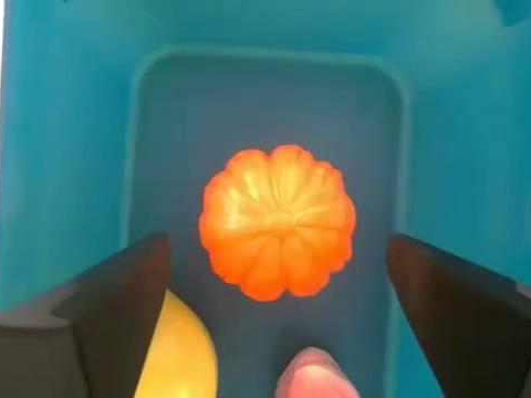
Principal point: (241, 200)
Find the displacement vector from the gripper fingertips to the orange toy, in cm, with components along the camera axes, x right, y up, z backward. (0.2, 1.2, -0.1)
